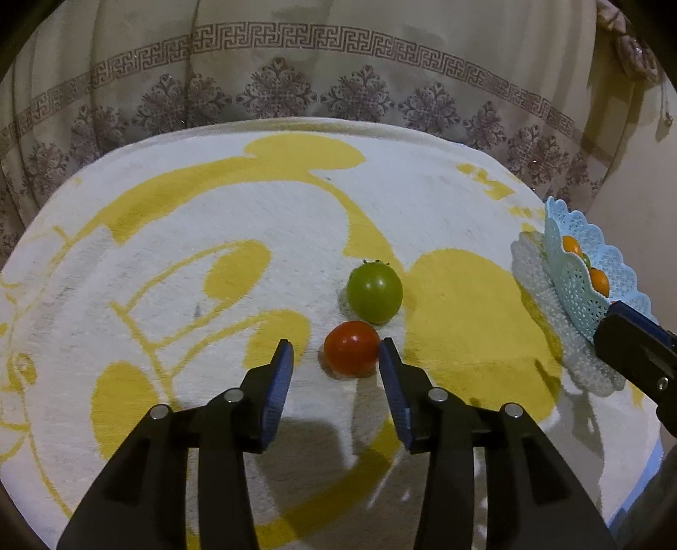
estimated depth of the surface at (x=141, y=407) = 10 cm
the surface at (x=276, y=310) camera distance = 15 cm
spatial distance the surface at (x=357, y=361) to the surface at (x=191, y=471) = 10 cm
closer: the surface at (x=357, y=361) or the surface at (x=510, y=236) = the surface at (x=357, y=361)
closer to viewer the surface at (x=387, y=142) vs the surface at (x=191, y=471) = the surface at (x=191, y=471)
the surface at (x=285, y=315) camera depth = 15 cm
